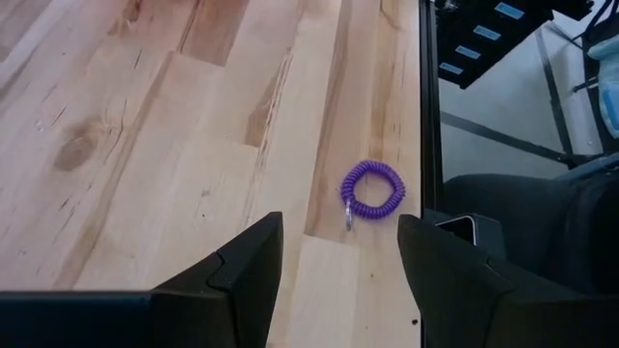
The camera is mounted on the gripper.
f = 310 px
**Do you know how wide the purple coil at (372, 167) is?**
My estimate is 4 centimetres.

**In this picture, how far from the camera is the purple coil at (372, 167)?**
Approximately 25 centimetres.

